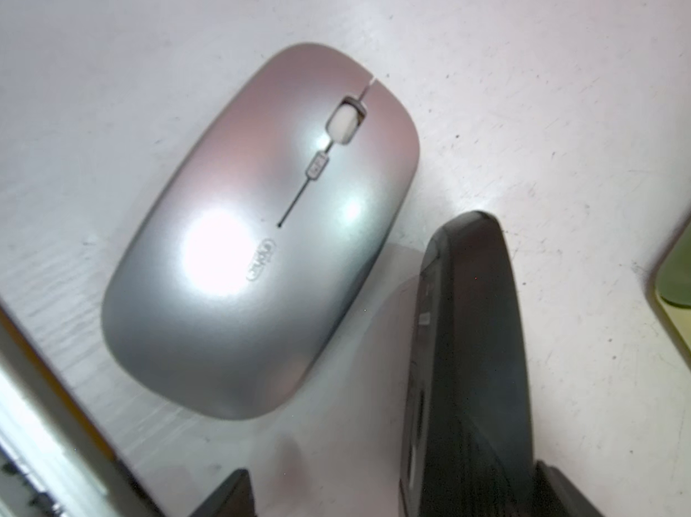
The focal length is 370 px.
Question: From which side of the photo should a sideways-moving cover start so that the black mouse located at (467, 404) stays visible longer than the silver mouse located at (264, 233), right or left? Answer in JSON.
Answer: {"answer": "left"}

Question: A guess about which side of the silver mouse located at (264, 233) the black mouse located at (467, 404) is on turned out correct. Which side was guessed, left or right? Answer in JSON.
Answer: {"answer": "right"}

